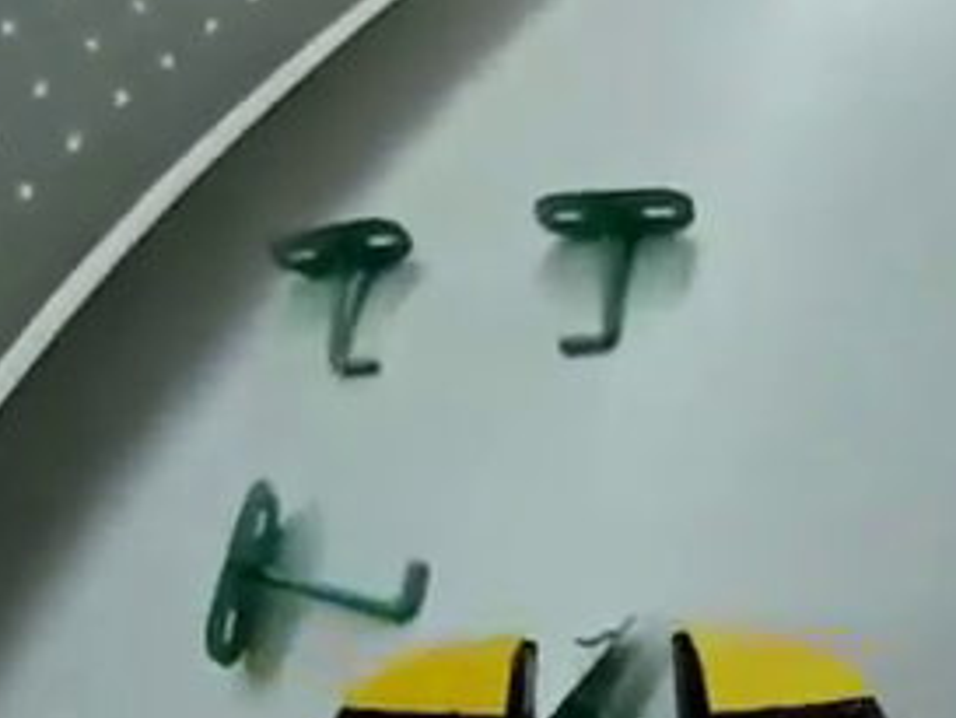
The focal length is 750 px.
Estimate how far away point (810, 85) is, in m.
0.257
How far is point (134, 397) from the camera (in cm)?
20.2
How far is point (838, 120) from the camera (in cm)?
24.2
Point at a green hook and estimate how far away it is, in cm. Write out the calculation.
Pixel: (625, 218)
Edges: (616, 190), (616, 341)
Apparent span = 341 - 190 = 151 px
Physical span ≈ 4.2 cm
Depth = focal length * physical span / apparent span = 750 * 4.2 / 151 = 20.9 cm
